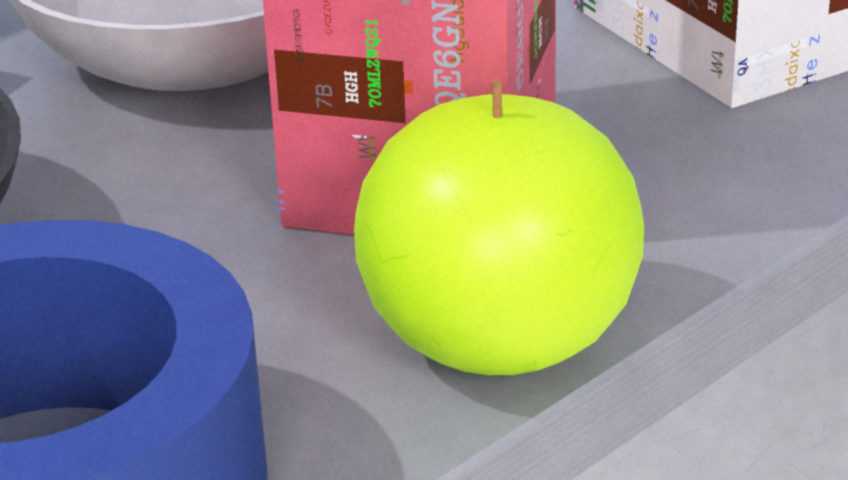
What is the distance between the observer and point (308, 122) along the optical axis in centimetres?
54.6

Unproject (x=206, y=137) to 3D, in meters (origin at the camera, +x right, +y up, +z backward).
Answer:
(-0.073, 0.034, -0.620)

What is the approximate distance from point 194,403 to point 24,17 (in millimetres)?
253

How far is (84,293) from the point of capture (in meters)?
0.474

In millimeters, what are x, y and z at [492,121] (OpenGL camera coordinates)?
(18, 30, -474)

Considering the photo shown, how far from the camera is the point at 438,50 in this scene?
1.713 ft

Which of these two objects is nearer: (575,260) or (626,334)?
(575,260)

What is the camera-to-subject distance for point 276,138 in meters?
0.552

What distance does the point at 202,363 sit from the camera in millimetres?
429

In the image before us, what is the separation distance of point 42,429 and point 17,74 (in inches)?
8.38

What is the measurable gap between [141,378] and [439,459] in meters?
0.081

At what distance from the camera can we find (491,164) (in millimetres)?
463

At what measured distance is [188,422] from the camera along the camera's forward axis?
0.410 meters

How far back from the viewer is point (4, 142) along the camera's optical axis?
55.3 cm

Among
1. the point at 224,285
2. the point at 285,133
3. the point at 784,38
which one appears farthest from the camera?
the point at 784,38

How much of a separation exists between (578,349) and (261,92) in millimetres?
206

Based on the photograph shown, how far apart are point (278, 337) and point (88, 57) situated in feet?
0.488

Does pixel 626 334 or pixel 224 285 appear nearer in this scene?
pixel 224 285

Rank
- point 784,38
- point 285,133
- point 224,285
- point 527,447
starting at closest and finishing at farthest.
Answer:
point 224,285
point 527,447
point 285,133
point 784,38

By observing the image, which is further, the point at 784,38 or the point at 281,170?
the point at 784,38

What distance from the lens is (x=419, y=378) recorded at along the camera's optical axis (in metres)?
0.502

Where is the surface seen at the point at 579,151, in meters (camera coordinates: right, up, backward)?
(0.040, 0.023, -0.471)

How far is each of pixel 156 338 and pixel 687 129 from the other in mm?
223
